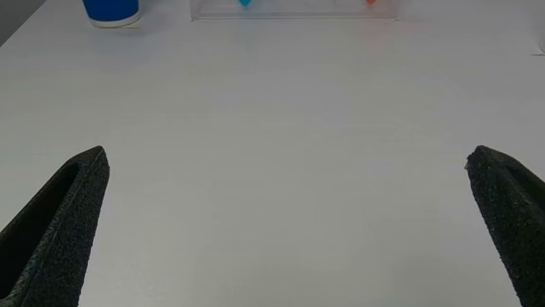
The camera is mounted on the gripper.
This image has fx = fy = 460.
deeper of the spot at (x=473, y=255) and the spot at (x=162, y=168): the spot at (x=162, y=168)
lens-to-spot at (x=341, y=6) distance: 54.5 centimetres
sensor-to-spot at (x=268, y=155) distance: 33.7 centimetres
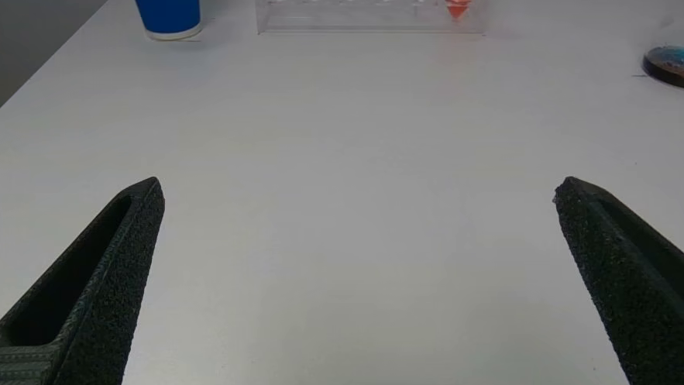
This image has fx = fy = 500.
deeper of the spot at (x=296, y=254) and the spot at (x=225, y=146): the spot at (x=225, y=146)
lens-to-spot at (x=298, y=342) distance: 23.9 centimetres
sensor-to-spot at (x=235, y=269) distance: 27.4 centimetres
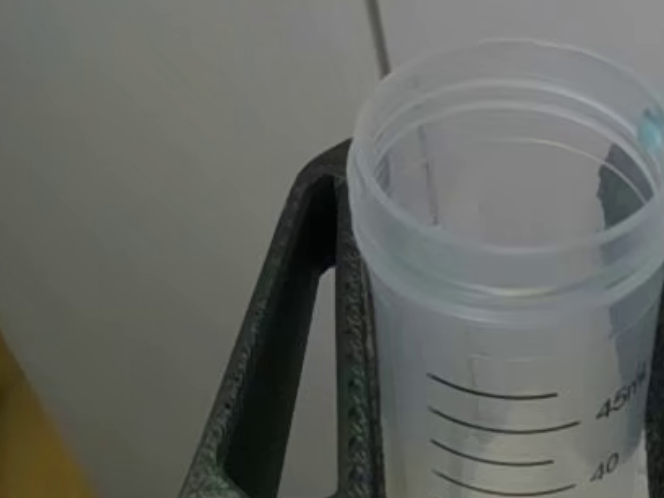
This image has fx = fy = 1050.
deeper of the spot at (x=607, y=46) and the spot at (x=163, y=181): the spot at (x=163, y=181)
lens-to-spot at (x=135, y=196) distance: 63.3 centimetres
sensor-to-spot at (x=310, y=101) distance: 48.8 centimetres
